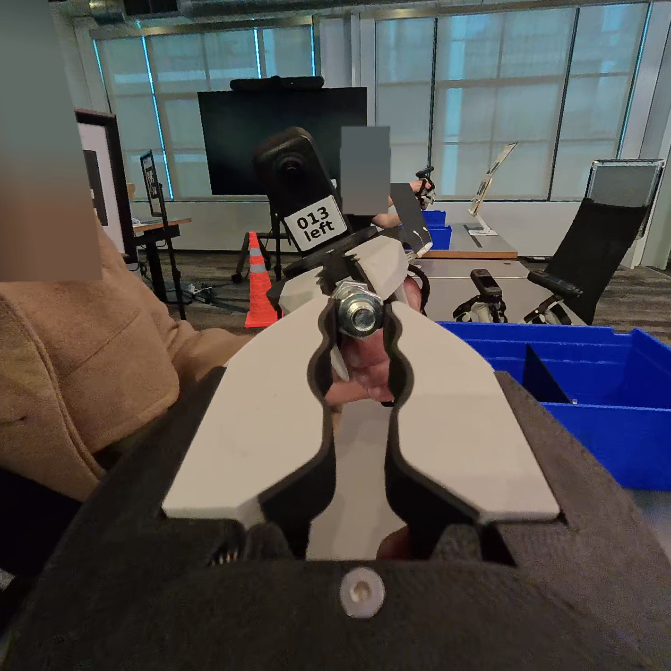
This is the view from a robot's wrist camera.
Query: Estimate the camera's range to the spot at (482, 225). Use a full sentence.
Result: The image puts the spot at (482, 225) at a depth of 2.65 m.
Query: Estimate the camera's range to the spot at (639, 165). Use a full sentence.
Result: The image puts the spot at (639, 165) at a depth of 1.45 m.
Query: Estimate the camera's range to the spot at (470, 146). Use a full sentence.
Result: The image puts the spot at (470, 146) at a depth of 4.59 m.
